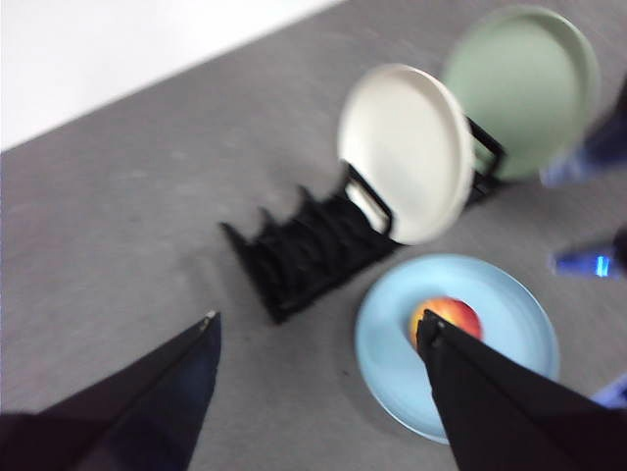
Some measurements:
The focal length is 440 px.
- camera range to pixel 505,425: 9 cm
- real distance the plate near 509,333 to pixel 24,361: 58 cm
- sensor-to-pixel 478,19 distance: 77 cm
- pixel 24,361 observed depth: 55 cm
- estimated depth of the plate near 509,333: 48 cm
